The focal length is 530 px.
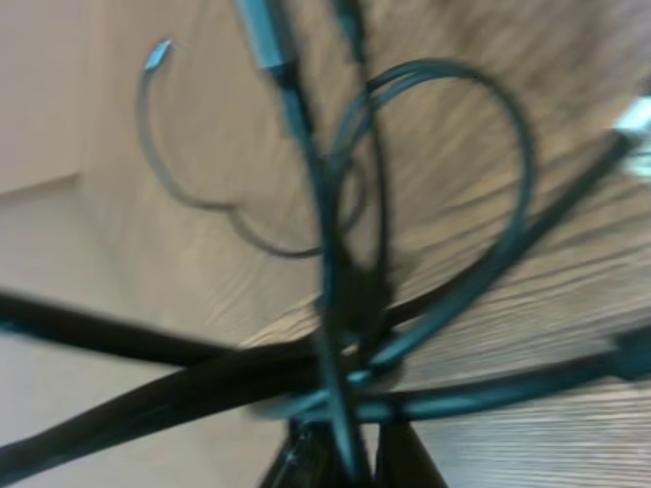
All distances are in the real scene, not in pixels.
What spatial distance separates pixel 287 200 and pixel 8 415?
648mm

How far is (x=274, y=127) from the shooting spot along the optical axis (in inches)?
13.84

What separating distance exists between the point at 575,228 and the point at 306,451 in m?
0.16

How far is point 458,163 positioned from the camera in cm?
23.4

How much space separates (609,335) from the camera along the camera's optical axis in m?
0.20

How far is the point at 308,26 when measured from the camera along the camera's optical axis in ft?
0.93

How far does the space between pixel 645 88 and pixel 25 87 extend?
0.67 metres

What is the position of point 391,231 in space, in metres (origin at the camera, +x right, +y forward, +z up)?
(0.037, 0.292, 0.007)

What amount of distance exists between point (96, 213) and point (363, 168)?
725mm

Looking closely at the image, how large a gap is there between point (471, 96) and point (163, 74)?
0.33m

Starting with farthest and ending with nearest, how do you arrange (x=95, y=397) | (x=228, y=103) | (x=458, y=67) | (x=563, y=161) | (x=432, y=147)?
(x=95, y=397) → (x=228, y=103) → (x=432, y=147) → (x=458, y=67) → (x=563, y=161)

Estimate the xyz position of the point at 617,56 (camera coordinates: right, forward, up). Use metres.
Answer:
(0.095, 0.162, 0.061)

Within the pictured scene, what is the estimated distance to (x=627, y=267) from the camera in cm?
18.6

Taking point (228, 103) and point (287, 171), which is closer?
point (287, 171)

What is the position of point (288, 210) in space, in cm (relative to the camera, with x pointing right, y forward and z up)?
(-2.5, 37.7, 2.4)

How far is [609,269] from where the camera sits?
0.19 meters

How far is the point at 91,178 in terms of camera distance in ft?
2.75

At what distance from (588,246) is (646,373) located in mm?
55

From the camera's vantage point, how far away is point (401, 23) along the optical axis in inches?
9.09

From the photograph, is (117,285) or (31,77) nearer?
(31,77)

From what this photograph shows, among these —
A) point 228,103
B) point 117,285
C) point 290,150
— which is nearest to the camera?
point 290,150

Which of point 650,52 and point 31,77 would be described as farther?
point 31,77

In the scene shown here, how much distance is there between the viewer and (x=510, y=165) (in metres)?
0.21
